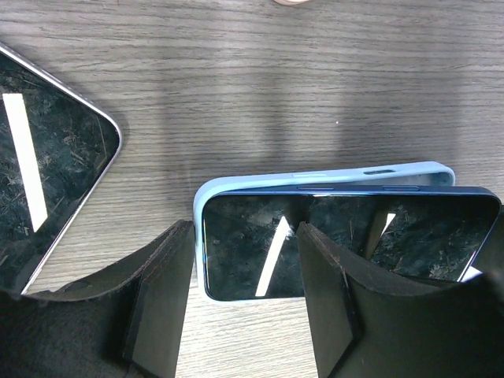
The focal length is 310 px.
Suppose the gripper grabbed at its current spot and missed the phone located at (x=60, y=142); from the camera's view, was the miss to the left or right of the phone located at (x=60, y=142)?
right
Which way should the wrist camera pan, right or left, to bring the phone located at (x=60, y=142) to the middle of the image?
left
